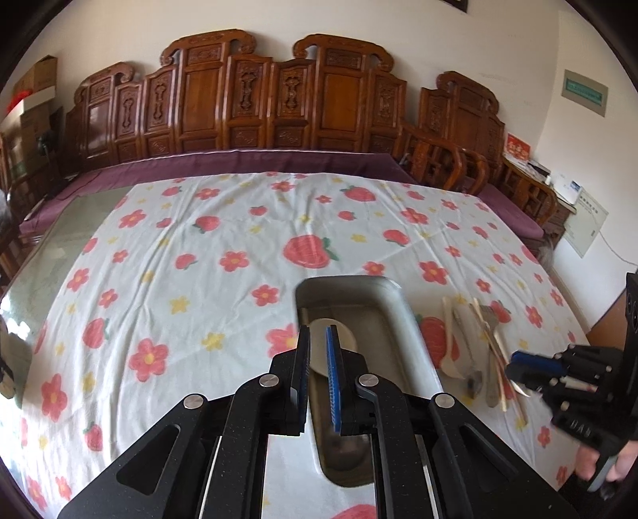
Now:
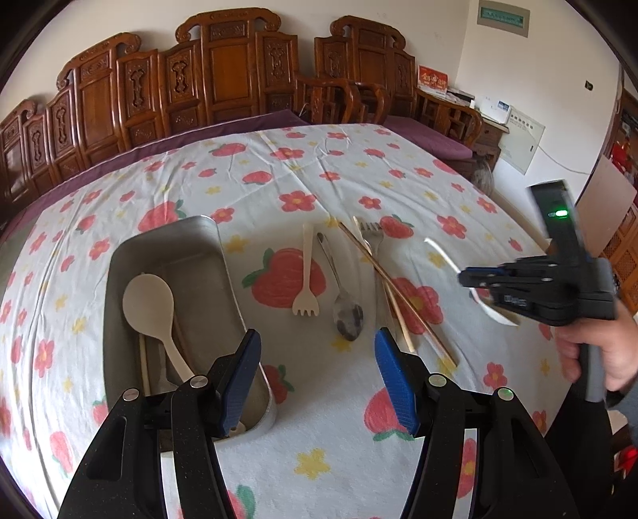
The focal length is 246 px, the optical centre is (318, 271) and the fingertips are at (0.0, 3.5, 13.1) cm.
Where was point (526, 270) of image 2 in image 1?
[581, 363]
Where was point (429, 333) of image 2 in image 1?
[515, 399]
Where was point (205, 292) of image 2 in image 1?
[371, 343]
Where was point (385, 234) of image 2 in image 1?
[494, 317]
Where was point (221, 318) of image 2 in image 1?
[386, 369]
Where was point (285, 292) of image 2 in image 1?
[433, 355]
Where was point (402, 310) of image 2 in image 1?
[503, 380]
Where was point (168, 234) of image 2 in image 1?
[346, 283]
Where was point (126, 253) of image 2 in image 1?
[303, 289]
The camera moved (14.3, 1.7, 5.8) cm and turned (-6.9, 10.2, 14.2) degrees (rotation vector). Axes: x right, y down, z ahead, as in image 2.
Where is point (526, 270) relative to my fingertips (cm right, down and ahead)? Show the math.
In image 1: (581, 363)
Lens distortion: too large to triangulate
Depth ≈ 19.5 cm
Right of the camera ≈ 22.5 cm
Down from the camera ≈ -0.2 cm
Offset = (right, down, depth) - fingertips = (22.5, -0.2, 19.5) - (0.0, 3.5, 13.1) = (22.5, -3.7, 6.4) cm
Between the fingers? no
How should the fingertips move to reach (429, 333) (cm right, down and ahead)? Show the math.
In image 1: (515, 399)
Lens distortion: too large to triangulate
Depth ≈ 22.2 cm
Right of the camera ≈ 11.0 cm
Down from the camera ≈ 6.1 cm
Offset = (right, down, depth) - fingertips = (11.0, 6.1, 22.2) - (0.0, 3.5, 13.1) = (11.0, 2.6, 9.1) cm
Between the fingers? no
